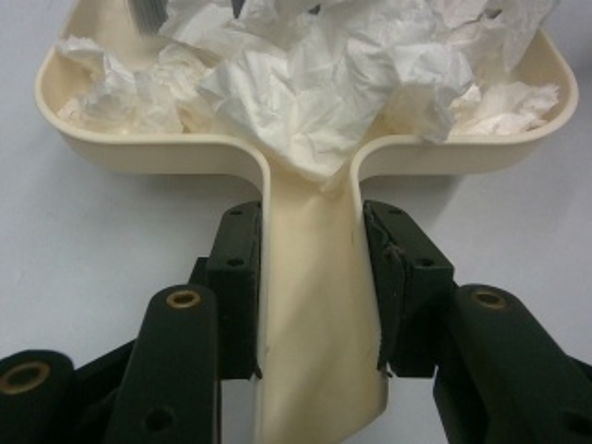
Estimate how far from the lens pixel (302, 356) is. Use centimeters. ~9.1 centimeters.
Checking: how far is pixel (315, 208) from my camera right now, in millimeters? ~112 millimeters.
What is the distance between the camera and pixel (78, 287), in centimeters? ~14.9 centimeters.
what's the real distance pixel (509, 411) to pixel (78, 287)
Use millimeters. ~147 millimeters.
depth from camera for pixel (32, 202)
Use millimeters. ~167 millimeters.
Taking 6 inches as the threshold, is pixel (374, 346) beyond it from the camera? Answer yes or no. No.
